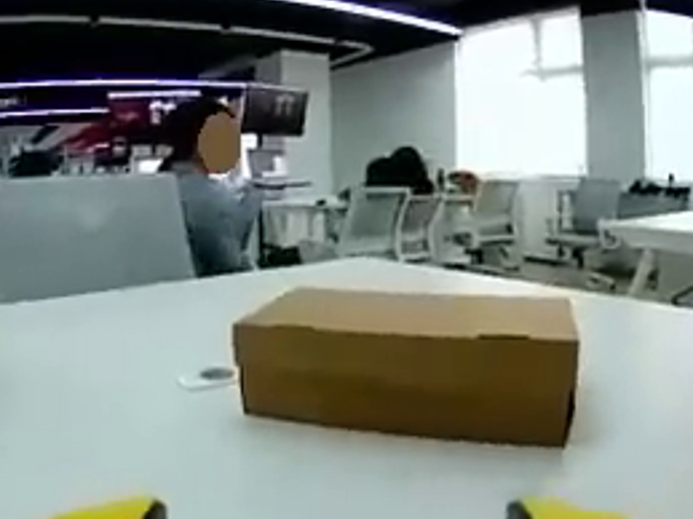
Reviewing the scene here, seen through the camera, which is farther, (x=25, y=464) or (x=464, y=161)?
(x=464, y=161)

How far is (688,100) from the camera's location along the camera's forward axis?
13.740ft

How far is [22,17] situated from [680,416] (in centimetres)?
542.5

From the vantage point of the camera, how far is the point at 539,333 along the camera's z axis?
0.43 meters

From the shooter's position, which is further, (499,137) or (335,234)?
(499,137)

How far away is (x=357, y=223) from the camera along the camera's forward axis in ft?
11.18

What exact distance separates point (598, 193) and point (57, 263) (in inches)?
175.97

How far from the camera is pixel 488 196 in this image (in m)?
4.72

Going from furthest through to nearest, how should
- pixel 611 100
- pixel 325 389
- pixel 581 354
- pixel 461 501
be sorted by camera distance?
1. pixel 611 100
2. pixel 581 354
3. pixel 325 389
4. pixel 461 501

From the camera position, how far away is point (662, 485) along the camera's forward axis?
1.142ft

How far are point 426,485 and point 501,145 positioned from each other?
220.51 inches

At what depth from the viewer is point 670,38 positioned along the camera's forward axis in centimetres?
422.8

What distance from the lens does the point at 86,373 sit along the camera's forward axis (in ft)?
2.01

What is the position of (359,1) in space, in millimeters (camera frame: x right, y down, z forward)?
(138, -2364, 4796)

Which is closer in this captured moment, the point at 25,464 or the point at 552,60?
the point at 25,464

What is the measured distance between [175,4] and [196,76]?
49.62 inches

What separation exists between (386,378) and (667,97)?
506.5 cm

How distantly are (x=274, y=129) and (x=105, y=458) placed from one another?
3.72 m

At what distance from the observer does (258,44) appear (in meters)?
5.80

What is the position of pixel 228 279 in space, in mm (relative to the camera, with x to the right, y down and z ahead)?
(-259, 44, 1224)

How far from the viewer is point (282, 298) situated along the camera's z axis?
588 mm

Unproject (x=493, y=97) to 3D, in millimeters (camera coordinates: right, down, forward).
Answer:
(1552, -1693, 5617)

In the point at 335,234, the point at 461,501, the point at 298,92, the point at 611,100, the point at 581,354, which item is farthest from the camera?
the point at 611,100
